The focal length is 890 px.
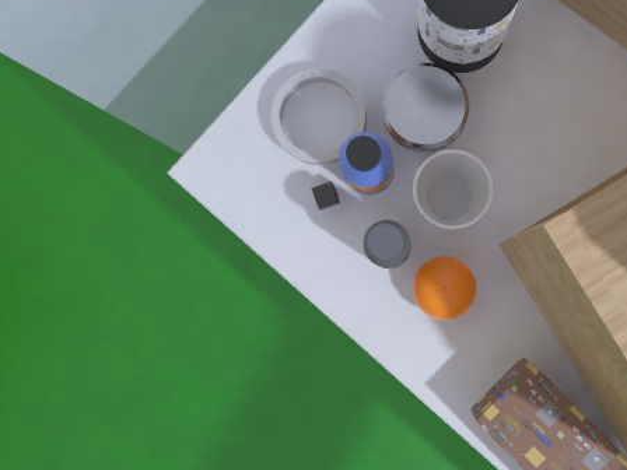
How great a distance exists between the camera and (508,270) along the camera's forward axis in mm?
866

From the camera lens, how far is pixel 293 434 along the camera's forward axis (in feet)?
4.95

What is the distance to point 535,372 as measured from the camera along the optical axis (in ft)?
2.58

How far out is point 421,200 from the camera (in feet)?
2.72

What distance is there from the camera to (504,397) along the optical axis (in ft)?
2.58

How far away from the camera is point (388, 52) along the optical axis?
0.89 metres

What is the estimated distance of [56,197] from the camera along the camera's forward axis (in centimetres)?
157.4

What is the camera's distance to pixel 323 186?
2.852ft
